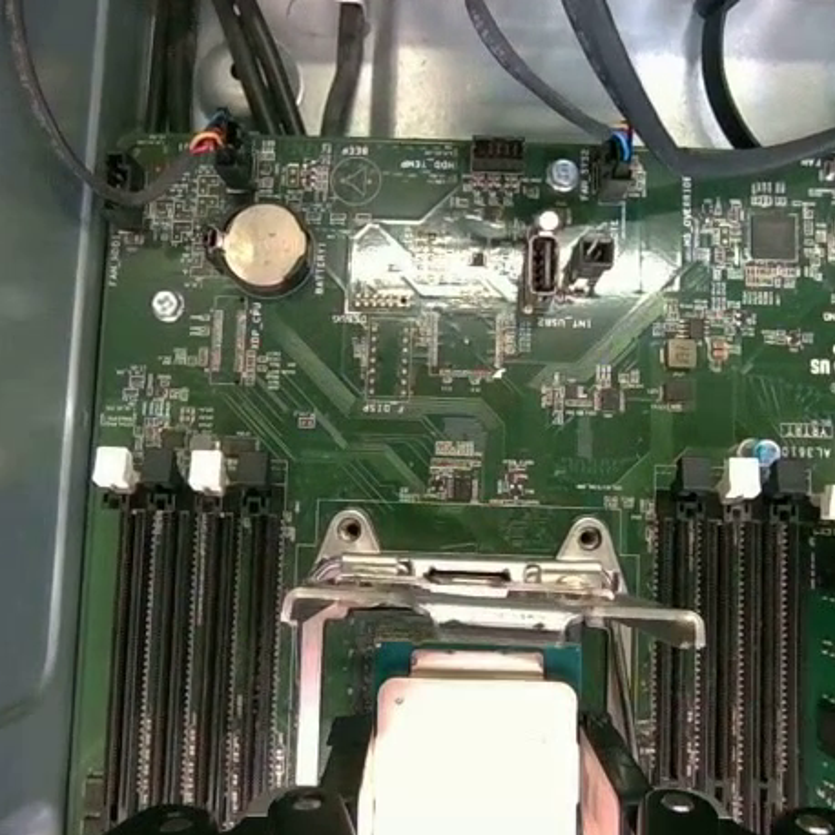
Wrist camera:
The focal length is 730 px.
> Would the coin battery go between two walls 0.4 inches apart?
No
